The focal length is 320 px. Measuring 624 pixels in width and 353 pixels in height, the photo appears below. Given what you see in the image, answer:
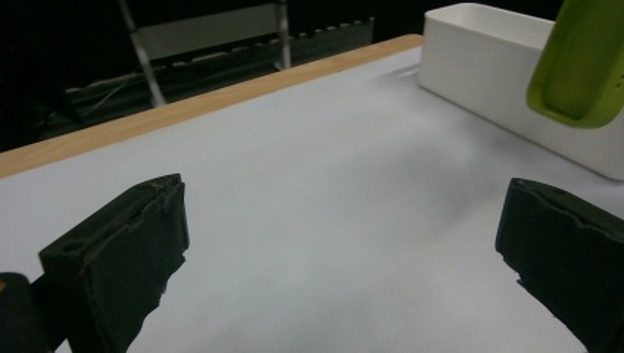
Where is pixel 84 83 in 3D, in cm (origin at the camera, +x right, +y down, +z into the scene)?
(-128.9, -53.3, 179.7)

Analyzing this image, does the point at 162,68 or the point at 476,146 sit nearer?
the point at 476,146

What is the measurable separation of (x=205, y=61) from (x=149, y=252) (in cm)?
226.9

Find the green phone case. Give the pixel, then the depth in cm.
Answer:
(582,62), 20.9 cm

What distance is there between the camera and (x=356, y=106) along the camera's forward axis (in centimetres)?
41.6

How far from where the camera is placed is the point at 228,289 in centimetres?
22.9

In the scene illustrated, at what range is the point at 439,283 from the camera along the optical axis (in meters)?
0.229

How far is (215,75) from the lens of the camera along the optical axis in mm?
1934

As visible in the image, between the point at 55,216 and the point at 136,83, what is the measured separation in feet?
6.183

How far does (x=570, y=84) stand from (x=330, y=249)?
20.4 centimetres

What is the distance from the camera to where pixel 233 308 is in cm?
21.8

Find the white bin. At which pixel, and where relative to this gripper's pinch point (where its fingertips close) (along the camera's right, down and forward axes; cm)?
(508, 69), offset (19.8, -12.1, 22.2)

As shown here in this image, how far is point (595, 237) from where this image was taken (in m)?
0.064

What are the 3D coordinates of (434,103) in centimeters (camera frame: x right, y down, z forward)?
(16.1, -9.6, 41.8)

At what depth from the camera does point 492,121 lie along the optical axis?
377 mm

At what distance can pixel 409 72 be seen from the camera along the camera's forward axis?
49.0 cm

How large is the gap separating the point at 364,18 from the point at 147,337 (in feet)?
9.148

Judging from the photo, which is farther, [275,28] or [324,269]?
[275,28]

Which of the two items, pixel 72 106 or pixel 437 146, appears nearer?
pixel 437 146
